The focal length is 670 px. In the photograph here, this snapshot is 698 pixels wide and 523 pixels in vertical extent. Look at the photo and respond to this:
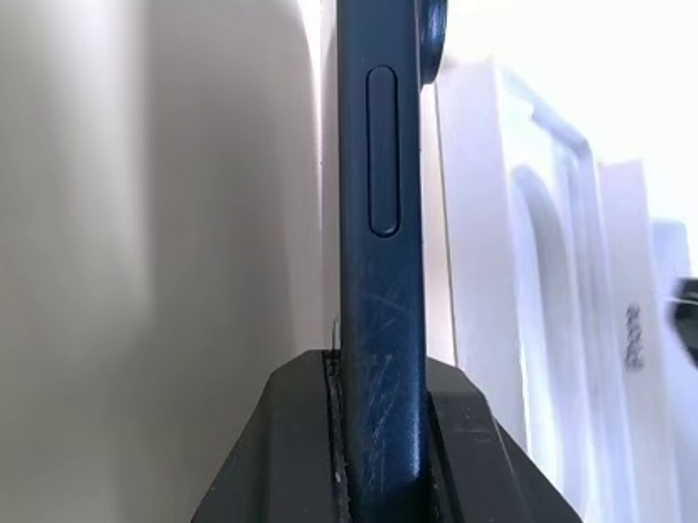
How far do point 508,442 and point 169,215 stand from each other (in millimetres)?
66

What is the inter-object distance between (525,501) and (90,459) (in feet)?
0.190

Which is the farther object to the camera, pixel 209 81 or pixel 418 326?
pixel 209 81

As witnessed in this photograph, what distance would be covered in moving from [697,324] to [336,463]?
0.318 feet

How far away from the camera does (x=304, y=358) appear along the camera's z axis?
0.275ft

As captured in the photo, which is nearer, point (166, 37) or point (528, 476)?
point (528, 476)

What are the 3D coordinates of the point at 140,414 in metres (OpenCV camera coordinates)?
(-0.031, 0.023, 0.096)

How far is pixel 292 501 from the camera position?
6.1 cm

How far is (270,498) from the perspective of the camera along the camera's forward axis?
2.40 inches

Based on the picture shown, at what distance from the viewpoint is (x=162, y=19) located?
0.386 ft

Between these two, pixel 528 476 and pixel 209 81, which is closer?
pixel 528 476

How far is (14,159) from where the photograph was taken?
0.089m

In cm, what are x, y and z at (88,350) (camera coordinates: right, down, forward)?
(-3.7, 1.3, 9.1)

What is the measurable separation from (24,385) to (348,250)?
47 mm

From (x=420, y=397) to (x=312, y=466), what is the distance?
0.013 metres

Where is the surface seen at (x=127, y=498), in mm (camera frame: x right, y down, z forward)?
(-32, 34, 91)

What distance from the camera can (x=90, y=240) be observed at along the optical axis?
9.6cm

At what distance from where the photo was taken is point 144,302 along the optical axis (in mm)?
101

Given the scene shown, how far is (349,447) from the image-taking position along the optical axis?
0.066m

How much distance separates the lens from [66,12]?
0.101 meters

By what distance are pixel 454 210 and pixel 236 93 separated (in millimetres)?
83
